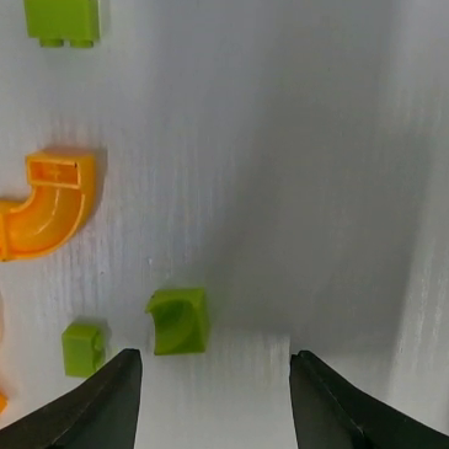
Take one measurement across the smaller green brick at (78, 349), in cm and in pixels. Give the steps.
Physical span: about 1.3 cm
Edge pixels: (63, 349), (105, 349)
Span in the image = 105 - 63 = 42 px
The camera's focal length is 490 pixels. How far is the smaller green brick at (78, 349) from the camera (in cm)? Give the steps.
Depth = focal length * physical span / span in the image = 490 * 1.3 / 42 = 15.2 cm
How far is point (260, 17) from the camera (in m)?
0.115
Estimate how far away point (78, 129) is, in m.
0.131
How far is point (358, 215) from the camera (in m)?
0.132
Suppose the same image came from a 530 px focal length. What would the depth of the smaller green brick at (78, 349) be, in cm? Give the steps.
Depth = focal length * physical span / span in the image = 530 * 1.3 / 42 = 16.4 cm
